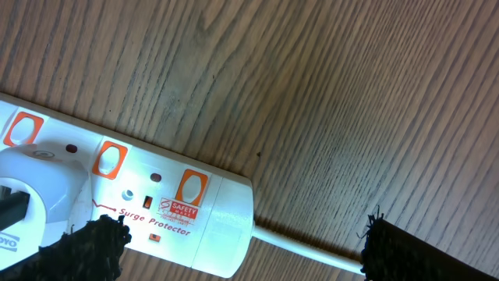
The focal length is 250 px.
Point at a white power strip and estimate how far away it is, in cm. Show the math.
Pixel: (184, 200)
Endpoints: (155, 255), (189, 159)
Size in pixels = √((189 - 155)² + (255 - 159)²) = 102 px
Real size ≈ 6.7 cm
Depth = focal length · real size / size in pixels = 250 · 6.7 / 102 = 16.4 cm
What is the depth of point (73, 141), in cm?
15.7
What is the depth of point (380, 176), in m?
0.189
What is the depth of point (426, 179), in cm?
19.0
